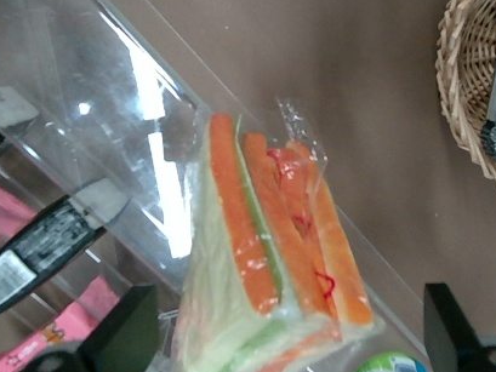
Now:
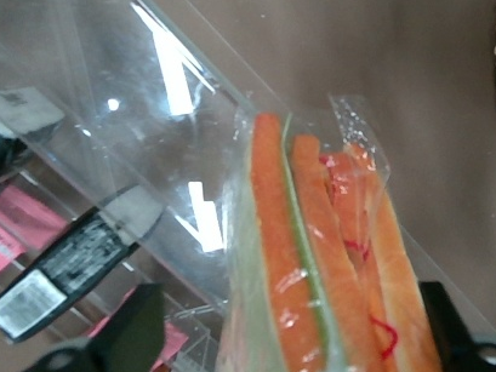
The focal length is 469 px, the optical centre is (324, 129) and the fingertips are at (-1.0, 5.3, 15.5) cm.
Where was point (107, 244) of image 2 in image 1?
[75, 227]
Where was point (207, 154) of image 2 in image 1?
[169, 147]
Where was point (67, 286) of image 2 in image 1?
[37, 265]
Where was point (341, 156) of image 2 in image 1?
[286, 150]
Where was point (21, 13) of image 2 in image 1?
[3, 22]
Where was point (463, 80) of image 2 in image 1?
[409, 91]
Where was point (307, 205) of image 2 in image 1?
[259, 187]
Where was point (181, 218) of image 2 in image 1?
[143, 208]
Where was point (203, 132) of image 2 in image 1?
[164, 128]
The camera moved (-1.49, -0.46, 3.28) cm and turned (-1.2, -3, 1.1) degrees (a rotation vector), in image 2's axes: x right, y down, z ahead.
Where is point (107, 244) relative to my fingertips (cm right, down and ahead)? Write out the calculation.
In image 1: (75, 227)
Lens distortion: small
Corrected for the turn = (75, 227) rotated by (1.2, 3, -1.1) degrees = (108, 219)
Disparity in y = 219 − 244 = -25 px
Pixels from centre = 219 − 129 = 90 px
Depth = (focal length × move down − pixels from centre × move ahead) / disparity = (469 × (-0.46) − 90 × 3.28) / (-25) = (-215.74 − 295.2) / (-25) = -510.94 / (-25) = 20.4 cm
Right of the camera = (x − centre x) × depth / focal length = (107 − 324) × 20.4 / 469 = -9.4 cm
Down from the camera = (y − centre y) × depth / focal length = (244 − 129) × 20.4 / 469 = 5.0 cm
From the fingertips = (right, down, depth) − fingertips = (-9.4, 5.0, 20.4) − (-1.0, 5.3, 15.5) = (-8.4, -0.3, 4.9) cm
Would closing now pinch that exact spot? no
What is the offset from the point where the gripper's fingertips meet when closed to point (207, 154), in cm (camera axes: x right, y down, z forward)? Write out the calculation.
In image 1: (169, 147)
Lens distortion: small, but the parallax is too slight for a reliable depth
Depth by eye ≈ 21.2 cm
Right of the camera = (x − centre x) × depth / focal length = (207 − 324) × 21.2 / 469 = -5.3 cm
Down from the camera = (y − centre y) × depth / focal length = (154 − 129) × 21.2 / 469 = 1.1 cm
From the fingertips = (right, down, depth) − fingertips = (-5.3, 1.1, 21.2) − (-1.0, 5.3, 15.5) = (-4.3, -4.2, 5.7) cm
Would closing now pinch that exact spot? no
